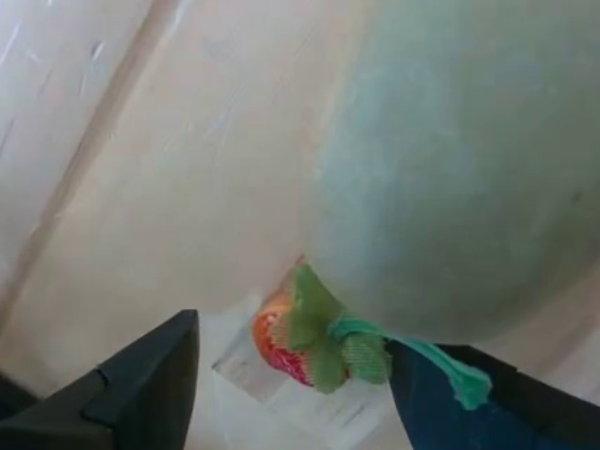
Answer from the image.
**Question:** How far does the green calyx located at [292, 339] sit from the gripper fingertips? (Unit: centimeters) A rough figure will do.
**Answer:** 1 centimeter.

